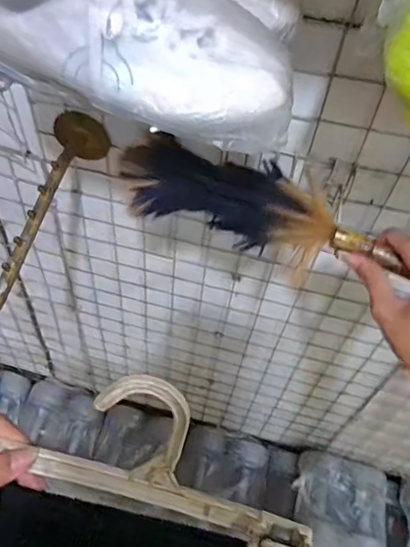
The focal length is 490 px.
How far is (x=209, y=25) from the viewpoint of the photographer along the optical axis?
31.1cm

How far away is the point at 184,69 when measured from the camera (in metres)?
0.31

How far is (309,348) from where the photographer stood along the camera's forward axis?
90.7cm

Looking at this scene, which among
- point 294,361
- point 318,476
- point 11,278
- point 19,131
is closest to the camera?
point 11,278

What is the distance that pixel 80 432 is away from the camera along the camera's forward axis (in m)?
1.32

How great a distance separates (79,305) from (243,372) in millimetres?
363

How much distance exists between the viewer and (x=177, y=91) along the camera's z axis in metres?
0.31

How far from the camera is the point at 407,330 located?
15.42 inches

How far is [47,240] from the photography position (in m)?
0.84

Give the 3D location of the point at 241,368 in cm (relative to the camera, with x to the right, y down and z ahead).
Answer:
(7.2, 19.2, 103.5)

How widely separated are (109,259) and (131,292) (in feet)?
0.32

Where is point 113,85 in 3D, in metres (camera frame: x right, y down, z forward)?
(-0.061, -0.125, 0.315)

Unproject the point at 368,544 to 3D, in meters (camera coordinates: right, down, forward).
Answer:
(0.355, 0.591, 1.164)

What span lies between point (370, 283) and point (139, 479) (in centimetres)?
23.0

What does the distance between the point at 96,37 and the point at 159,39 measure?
4.0 centimetres

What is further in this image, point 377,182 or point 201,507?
point 377,182

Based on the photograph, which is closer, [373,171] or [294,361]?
[373,171]

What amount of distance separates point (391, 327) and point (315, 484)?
3.041 feet

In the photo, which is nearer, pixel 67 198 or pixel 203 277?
pixel 67 198

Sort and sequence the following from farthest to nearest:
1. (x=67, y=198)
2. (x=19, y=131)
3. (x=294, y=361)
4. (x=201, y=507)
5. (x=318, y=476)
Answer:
(x=318, y=476) → (x=294, y=361) → (x=67, y=198) → (x=19, y=131) → (x=201, y=507)

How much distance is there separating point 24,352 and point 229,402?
53.5 cm

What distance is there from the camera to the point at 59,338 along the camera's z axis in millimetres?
1143

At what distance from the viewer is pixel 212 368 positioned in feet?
3.49
